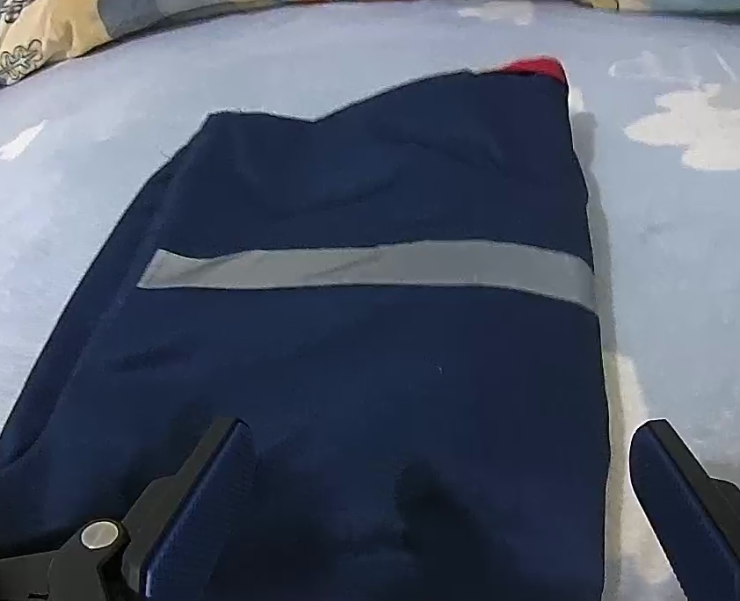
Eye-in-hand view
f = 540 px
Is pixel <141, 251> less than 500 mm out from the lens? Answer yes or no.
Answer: yes
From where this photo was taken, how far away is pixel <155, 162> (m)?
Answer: around 0.420 m
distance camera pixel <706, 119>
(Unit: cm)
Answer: around 32.9 cm
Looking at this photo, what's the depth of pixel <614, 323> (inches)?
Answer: around 9.3 in
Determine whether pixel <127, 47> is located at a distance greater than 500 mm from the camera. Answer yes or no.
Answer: yes
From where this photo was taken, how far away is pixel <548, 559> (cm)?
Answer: around 15.4 cm
